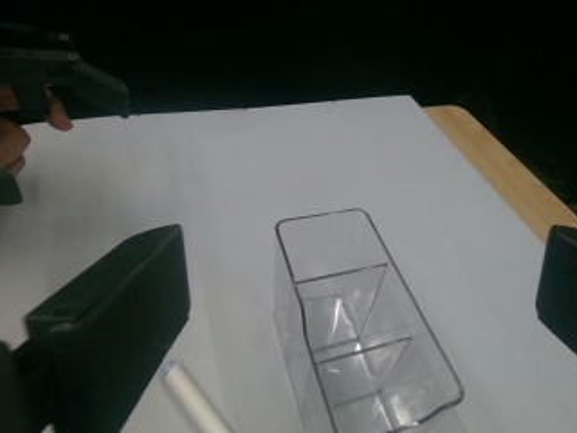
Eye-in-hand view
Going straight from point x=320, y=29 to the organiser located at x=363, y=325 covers 572 mm.
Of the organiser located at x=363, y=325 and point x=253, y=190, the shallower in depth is the organiser located at x=363, y=325.
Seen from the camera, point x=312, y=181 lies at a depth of 434 mm.
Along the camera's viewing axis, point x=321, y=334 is 304 mm out.
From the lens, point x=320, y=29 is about 682 mm away.
